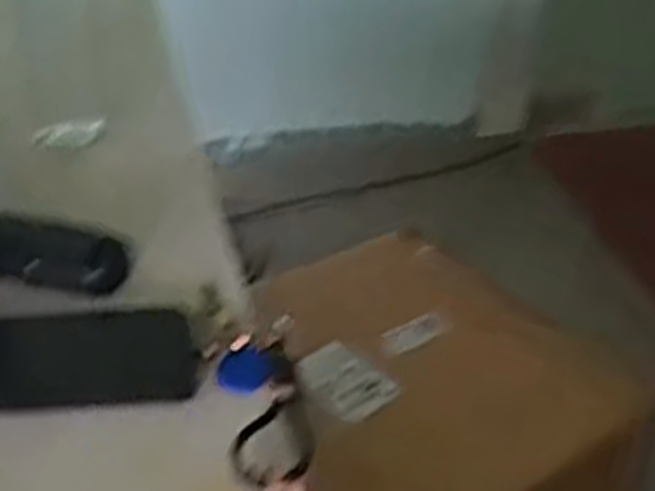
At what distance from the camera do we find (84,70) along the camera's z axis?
0.811m

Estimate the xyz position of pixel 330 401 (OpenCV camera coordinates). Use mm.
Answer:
(3, 163, 1154)

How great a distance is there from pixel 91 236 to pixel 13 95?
0.596 ft

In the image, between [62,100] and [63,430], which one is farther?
[62,100]

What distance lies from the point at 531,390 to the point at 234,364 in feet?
2.135

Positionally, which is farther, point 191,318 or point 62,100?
point 62,100

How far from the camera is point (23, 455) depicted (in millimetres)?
565

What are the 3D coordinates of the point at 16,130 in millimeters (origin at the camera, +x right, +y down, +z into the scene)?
(-234, -87, 817)

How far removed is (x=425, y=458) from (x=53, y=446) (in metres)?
0.787

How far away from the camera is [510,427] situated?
1251mm

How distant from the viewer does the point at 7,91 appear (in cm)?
80.4

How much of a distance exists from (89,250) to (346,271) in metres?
0.556

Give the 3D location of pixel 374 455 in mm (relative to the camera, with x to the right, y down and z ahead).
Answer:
(56, 250, 1320)

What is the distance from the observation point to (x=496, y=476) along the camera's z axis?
1.293 meters

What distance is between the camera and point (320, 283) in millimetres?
1231

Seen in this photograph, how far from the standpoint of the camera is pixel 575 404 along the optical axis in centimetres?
120.5

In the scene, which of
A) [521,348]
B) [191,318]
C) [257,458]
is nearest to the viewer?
[257,458]

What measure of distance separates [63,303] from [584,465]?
0.734 metres

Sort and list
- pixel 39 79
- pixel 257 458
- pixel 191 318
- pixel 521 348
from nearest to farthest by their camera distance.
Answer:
1. pixel 257 458
2. pixel 191 318
3. pixel 39 79
4. pixel 521 348

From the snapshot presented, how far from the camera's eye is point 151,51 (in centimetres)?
106.3

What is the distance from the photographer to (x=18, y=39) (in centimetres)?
78.2

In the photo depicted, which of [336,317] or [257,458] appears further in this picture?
[336,317]

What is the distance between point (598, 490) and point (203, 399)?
749 mm
